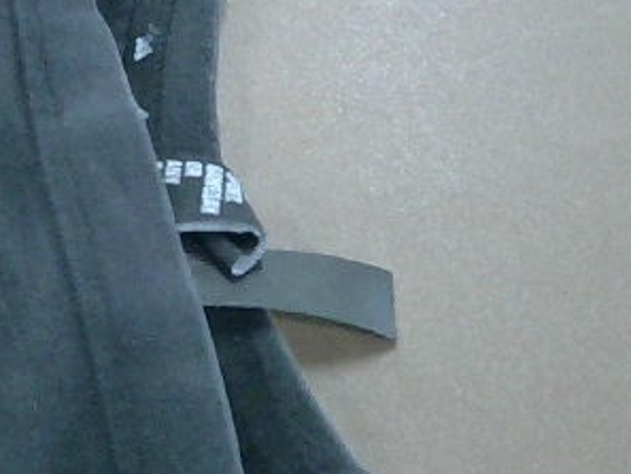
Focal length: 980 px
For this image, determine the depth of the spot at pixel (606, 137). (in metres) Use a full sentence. The distance between the lens and the spot at pixel (606, 137) is 0.229m.
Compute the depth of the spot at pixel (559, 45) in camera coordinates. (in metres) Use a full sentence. Measured from the camera, the spot at pixel (559, 45) is 0.242m away.
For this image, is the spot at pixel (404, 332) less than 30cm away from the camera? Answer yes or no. Yes
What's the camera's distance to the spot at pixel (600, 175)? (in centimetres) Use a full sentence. From the lens, the spot at pixel (600, 175) is about 22.4cm away.
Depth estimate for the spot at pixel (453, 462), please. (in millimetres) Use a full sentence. The spot at pixel (453, 462) is at a depth of 190mm.
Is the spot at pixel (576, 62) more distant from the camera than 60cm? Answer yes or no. No
